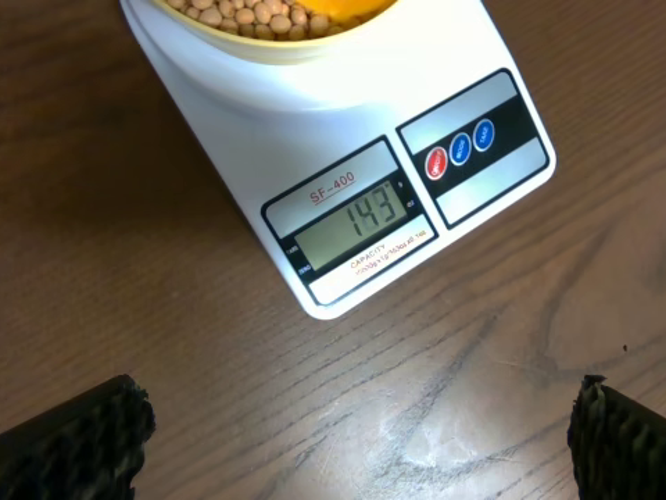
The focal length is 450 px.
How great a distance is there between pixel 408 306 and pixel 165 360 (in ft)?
0.39

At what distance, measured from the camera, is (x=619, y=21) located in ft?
0.82

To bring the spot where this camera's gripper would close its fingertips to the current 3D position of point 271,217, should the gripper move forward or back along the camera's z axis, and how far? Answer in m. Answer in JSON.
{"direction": "forward", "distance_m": 0.107}

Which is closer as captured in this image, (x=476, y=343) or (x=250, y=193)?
(x=250, y=193)

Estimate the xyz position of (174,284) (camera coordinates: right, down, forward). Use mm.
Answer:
(-74, 16, 218)

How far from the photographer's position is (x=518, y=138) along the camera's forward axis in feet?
0.72

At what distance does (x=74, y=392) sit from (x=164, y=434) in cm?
4.4

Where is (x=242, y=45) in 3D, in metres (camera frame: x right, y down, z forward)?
(-0.033, -0.074, 0.165)

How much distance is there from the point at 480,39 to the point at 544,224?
0.10 meters

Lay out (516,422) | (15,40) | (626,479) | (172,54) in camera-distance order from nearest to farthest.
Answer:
(626,479)
(172,54)
(15,40)
(516,422)

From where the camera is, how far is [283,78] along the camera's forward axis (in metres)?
0.19

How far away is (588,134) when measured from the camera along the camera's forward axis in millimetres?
246

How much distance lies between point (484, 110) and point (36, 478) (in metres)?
0.21

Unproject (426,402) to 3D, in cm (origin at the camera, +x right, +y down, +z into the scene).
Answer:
(4.9, 7.9, 23.1)

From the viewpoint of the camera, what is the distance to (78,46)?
0.21 m

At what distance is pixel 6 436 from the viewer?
0.229 feet

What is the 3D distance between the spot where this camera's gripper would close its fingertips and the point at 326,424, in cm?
14.0

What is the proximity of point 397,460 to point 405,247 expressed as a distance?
0.359 ft

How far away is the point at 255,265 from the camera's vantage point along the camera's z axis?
0.729ft

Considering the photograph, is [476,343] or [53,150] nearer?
[53,150]

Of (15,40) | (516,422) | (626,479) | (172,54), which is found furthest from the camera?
(516,422)

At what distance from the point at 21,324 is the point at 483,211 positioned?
0.723 ft

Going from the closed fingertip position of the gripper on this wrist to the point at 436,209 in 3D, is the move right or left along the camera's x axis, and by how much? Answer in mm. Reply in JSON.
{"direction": "right", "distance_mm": 44}

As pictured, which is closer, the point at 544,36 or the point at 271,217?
the point at 271,217

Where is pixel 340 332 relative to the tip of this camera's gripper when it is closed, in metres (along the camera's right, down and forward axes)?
(-0.002, 0.007, 0.131)

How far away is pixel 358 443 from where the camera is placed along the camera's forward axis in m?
0.23

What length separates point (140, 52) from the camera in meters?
0.22
